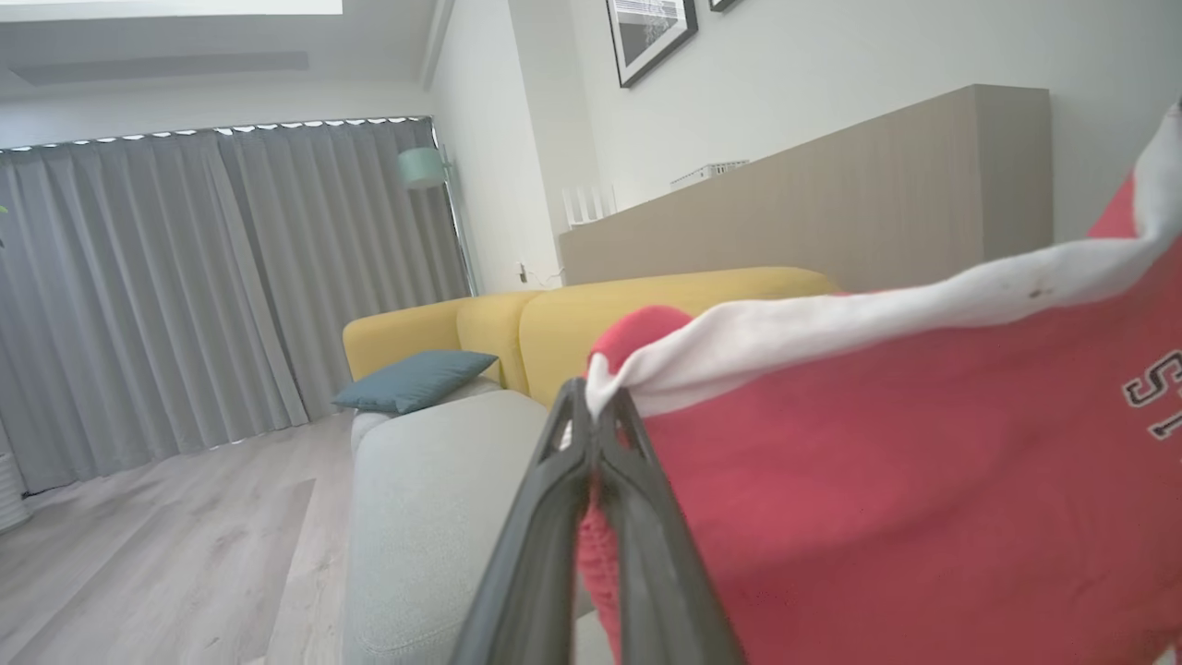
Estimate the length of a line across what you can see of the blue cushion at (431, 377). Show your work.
True size ~ 53.9 cm
Opposite edges: (354, 408), (489, 354)
Size in pixels = sqrt((489 - 354)**2 + (408 - 354)**2) = 145 px
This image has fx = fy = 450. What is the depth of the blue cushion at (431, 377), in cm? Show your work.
Distance from the camera = focal length * true size / size in pixels = 450 * 53.9 / 145 = 167.3 cm
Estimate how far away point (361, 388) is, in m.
1.696
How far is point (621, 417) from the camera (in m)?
0.093
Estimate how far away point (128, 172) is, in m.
2.694
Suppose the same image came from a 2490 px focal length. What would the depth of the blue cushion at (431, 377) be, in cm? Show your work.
Distance from the camera = focal length * true size / size in pixels = 2490 * 53.9 / 145 = 925.6 cm
